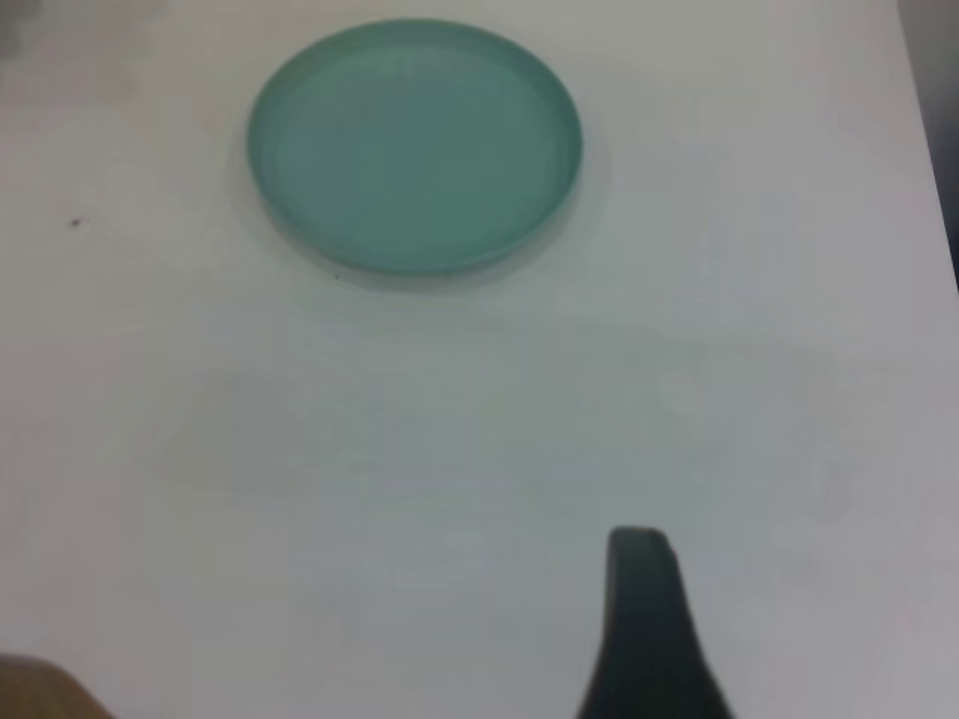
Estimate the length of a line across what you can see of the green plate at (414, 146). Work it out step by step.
Physical size ≈ 20.6 cm
Edge pixels: (247, 146), (580, 146)
Size in the image = 580 - 247 = 333 px
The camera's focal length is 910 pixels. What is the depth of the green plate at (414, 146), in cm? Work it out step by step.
Depth = focal length · physical size / size in the image = 910 · 20.6 / 333 = 56.3 cm
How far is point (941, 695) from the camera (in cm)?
41.7
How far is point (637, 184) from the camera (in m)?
0.573
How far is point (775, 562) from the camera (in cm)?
44.7
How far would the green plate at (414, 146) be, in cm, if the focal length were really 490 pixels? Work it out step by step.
Depth = focal length · physical size / size in the image = 490 · 20.6 / 333 = 30.3 cm
